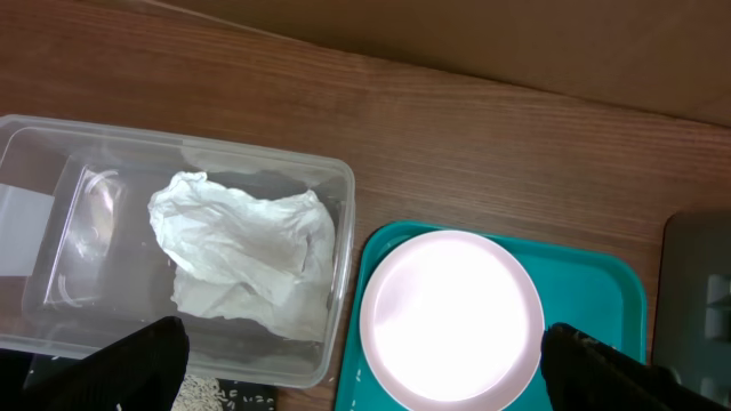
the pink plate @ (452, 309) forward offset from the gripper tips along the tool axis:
9.3 in.
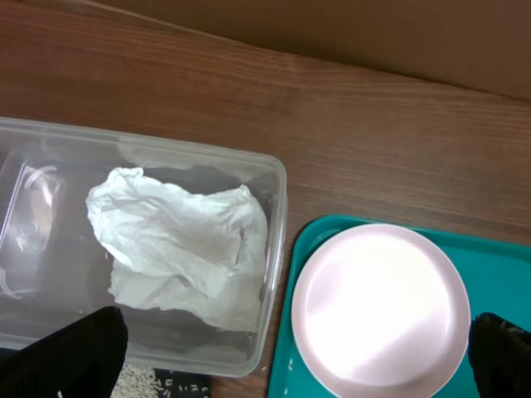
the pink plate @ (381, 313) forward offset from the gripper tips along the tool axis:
8.9 in.
